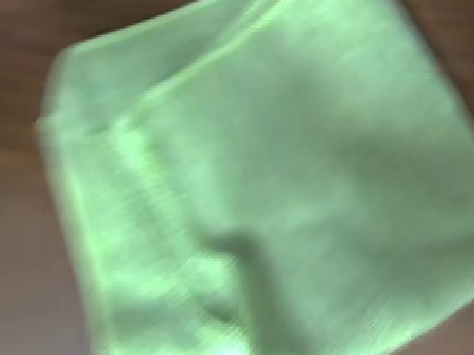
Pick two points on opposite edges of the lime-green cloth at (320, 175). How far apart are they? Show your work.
True size ~ 18.1 cm
Endpoints: (76, 265), (468, 122)
Apparent size = sqrt((468 - 76)**2 + (265 - 122)**2) = 417 px
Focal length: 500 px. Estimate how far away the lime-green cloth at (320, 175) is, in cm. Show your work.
Depth = focal length * true size / apparent size = 500 * 18.1 / 417 = 21.7 cm
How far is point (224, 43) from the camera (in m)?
0.22
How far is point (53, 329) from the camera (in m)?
0.23
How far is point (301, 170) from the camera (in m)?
0.21
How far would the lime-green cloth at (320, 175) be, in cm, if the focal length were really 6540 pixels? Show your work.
Depth = focal length * true size / apparent size = 6540 * 18.1 / 417 = 283.9 cm
